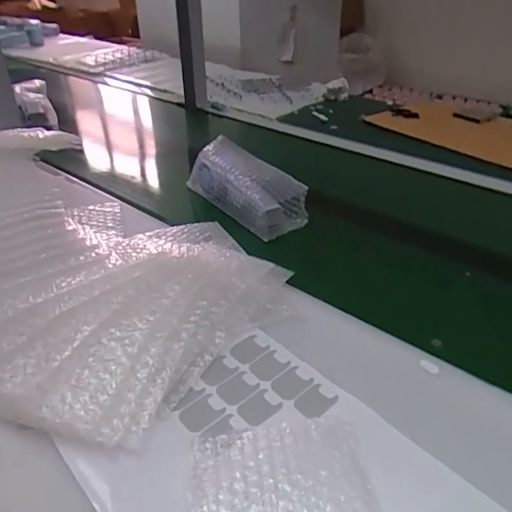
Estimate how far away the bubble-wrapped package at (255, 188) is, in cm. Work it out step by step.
Endpoints: (196, 158), (305, 225)
Real span: about 18.2 cm
Span in pixels = sqrt((305 - 196)^2 + (225 - 158)^2) = 128 px
Focal length: about 470 px
Depth = focal length * real span / span in pixels = 470 * 18.2 / 128 = 66.8 cm
